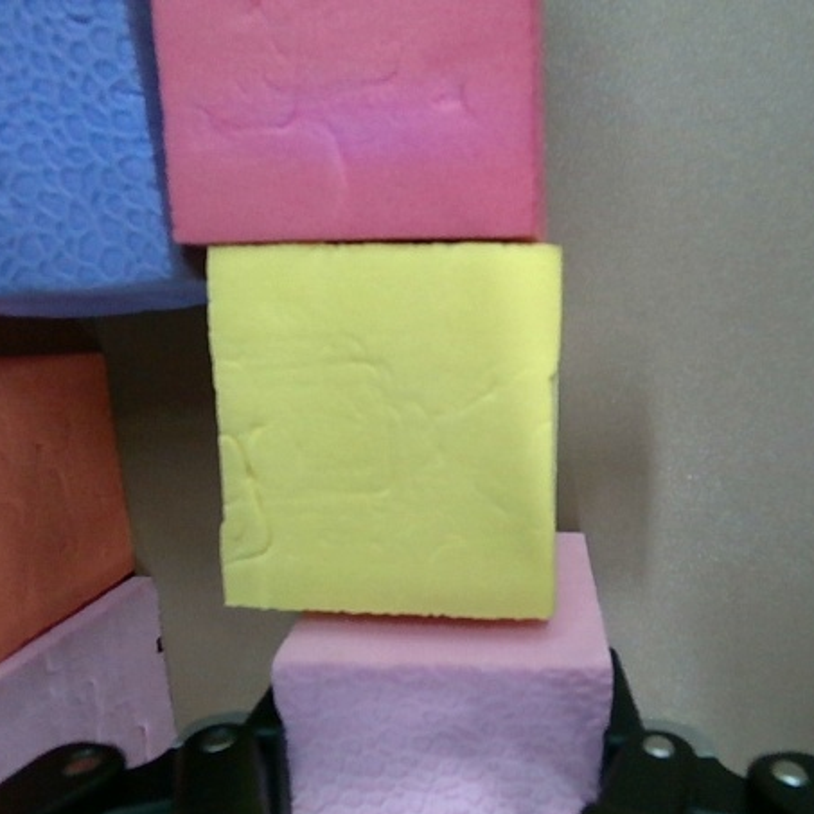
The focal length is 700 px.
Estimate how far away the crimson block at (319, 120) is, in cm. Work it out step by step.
True size ≈ 5.8 cm
Opposite edges: (164, 123), (541, 117)
Size in pixels = √((541 − 164)² + (123 − 117)²) = 377 px
Distance from the camera = focal length × true size / size in pixels = 700 × 5.8 / 377 = 10.8 cm
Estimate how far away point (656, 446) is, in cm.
17.0
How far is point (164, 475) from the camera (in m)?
0.179
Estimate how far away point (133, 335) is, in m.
0.173
